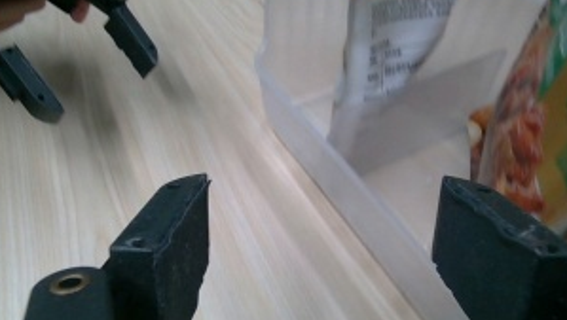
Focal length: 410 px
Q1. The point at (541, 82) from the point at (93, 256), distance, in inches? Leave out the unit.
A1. 8.9

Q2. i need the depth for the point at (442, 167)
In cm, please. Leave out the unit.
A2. 26.5

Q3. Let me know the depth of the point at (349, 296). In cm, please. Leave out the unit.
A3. 20.4

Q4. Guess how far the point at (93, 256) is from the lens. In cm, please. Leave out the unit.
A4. 21.8

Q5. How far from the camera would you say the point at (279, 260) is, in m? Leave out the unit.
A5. 0.218

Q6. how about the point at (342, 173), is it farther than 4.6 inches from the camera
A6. Yep.

